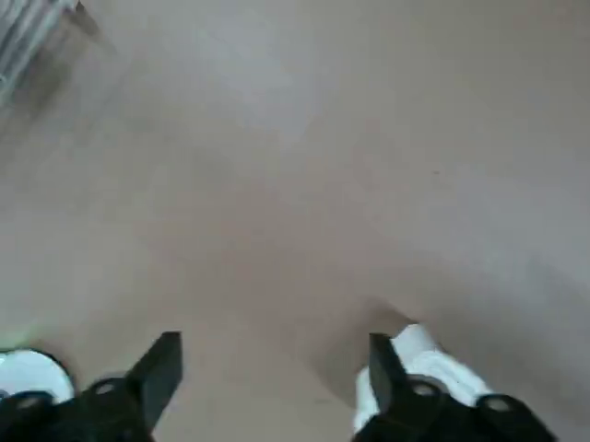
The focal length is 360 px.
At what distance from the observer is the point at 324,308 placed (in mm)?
544

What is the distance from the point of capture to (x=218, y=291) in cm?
55.9

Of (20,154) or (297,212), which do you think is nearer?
(297,212)

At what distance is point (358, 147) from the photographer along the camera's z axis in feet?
1.657

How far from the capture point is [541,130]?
475mm

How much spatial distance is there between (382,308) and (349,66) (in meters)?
0.351

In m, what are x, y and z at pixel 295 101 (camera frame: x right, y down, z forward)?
(-0.002, -0.176, 0.506)

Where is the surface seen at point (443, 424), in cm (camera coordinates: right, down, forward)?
(3.7, 5.0, 8.9)

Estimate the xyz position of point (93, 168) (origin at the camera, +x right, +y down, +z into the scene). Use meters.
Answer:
(-0.316, -0.089, 0.554)

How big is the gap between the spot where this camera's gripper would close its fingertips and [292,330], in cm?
41.3

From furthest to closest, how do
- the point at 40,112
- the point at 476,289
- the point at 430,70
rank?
the point at 40,112 → the point at 476,289 → the point at 430,70

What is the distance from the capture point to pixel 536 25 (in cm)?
45.8

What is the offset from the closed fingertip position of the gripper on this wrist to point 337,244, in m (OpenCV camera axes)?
(0.069, -0.024, 0.372)

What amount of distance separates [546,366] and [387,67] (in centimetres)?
48.7

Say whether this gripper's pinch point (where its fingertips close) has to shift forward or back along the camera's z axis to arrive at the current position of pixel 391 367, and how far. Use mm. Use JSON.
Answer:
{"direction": "back", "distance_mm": 45}

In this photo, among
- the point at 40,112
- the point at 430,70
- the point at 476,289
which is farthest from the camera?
the point at 40,112

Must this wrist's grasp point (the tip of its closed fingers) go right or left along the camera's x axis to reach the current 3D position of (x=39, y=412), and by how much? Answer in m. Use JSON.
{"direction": "left", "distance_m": 0.060}

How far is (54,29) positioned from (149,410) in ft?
2.061

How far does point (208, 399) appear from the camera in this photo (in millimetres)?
588

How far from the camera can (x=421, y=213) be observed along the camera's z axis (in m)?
0.508

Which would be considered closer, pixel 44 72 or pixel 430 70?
pixel 430 70

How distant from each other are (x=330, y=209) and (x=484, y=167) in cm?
21.9

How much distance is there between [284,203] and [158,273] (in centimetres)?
23.2

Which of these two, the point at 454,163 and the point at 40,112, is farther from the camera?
the point at 40,112

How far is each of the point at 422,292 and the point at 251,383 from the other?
307 millimetres

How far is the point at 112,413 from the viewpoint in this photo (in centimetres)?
8.5

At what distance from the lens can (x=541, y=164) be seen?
1.577 ft
